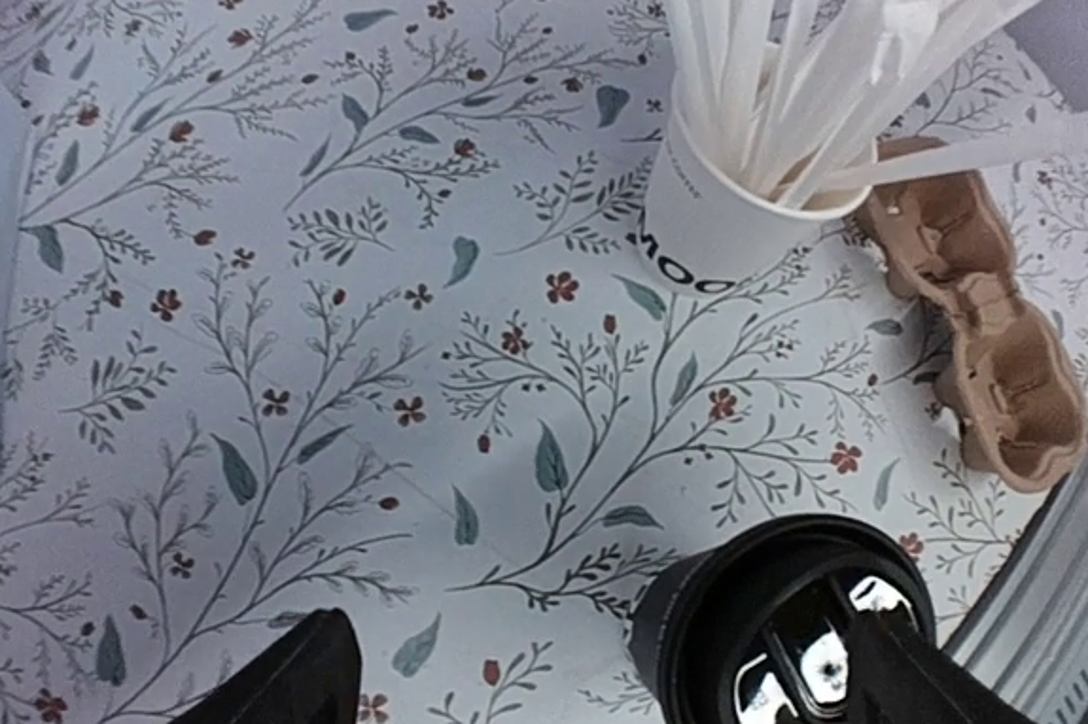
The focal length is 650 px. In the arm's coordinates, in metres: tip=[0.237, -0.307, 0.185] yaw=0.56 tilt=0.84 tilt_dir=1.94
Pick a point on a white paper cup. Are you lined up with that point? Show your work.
White paper cup: at (708, 235)
Where the gripper would land if lowered vertically: (514, 597)
Offset right in the picture ≈ 0.066 m
Offset up in the picture ≈ 0.141 m
Picture right, in the arm's axes = (cos(yaw), sin(yaw)) = (cos(0.56), sin(0.56)) = (0.847, 0.531)
Picture up, in the arm's axes = (-sin(yaw), cos(yaw)) = (-0.531, 0.847)
Move = offset right · picture right + offset up · picture up = 0.066 · (0.847, 0.531) + 0.141 · (-0.531, 0.847) = (-0.019, 0.154) m
Goal = tip + move = (0.237, -0.307) + (-0.019, 0.154) = (0.218, -0.153) m
Distance to move = √((-0.019)² + 0.154²) = 0.155 m
Lined up (within 0.02 m)? 0.155 ≥ 0.02, so no
